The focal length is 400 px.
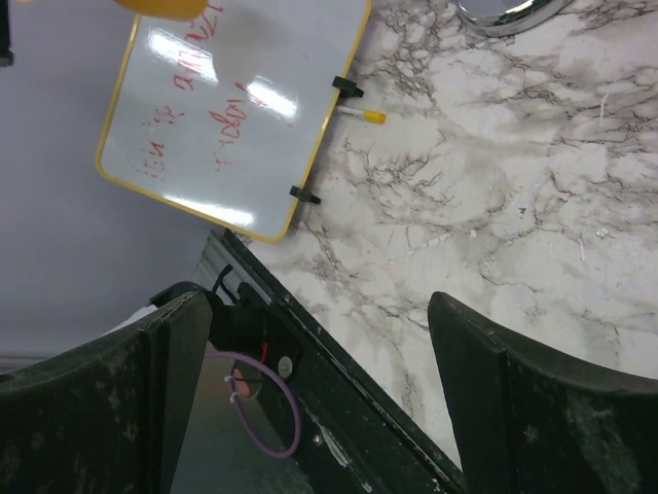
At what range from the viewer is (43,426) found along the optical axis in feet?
0.211

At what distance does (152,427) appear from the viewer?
10.2 centimetres

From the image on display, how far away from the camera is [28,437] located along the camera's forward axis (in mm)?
61

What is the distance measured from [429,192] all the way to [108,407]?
1.211ft

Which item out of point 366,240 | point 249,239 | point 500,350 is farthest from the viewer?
point 249,239

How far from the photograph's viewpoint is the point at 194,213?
556 mm

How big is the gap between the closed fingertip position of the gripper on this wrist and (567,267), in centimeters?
23.3

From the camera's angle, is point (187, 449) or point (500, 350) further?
point (187, 449)

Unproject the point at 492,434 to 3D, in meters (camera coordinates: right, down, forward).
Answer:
(0.036, 0.041, 0.089)

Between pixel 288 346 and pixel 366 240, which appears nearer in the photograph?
pixel 366 240

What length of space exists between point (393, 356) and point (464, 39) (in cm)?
33.4

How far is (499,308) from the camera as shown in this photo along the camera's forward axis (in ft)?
1.083

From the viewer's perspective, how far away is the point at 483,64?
1.278ft

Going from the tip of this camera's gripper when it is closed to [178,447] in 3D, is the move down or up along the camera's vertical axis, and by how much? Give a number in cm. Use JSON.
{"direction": "down", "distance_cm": 3.9}

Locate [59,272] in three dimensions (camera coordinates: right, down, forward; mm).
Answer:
(-470, 38, 687)

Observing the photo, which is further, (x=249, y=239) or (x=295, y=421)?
(x=249, y=239)

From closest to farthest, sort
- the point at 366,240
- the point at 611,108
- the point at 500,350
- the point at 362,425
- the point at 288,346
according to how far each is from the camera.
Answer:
the point at 500,350, the point at 611,108, the point at 362,425, the point at 366,240, the point at 288,346

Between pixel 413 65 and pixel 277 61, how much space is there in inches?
7.02

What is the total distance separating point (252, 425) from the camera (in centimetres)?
55.6

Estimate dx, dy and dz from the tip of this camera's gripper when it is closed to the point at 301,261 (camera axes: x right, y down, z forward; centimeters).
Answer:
(-3.6, -0.3, 40.5)

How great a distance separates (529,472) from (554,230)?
278 millimetres

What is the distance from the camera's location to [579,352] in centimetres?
28.0

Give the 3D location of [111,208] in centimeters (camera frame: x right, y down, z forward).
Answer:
(-38.2, -7.2, 69.2)

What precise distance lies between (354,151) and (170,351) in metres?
0.436

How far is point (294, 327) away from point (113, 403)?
1.500 ft

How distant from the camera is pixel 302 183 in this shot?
0.546 meters

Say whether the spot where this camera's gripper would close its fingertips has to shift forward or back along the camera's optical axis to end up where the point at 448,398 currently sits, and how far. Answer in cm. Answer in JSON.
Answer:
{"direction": "back", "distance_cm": 2.5}
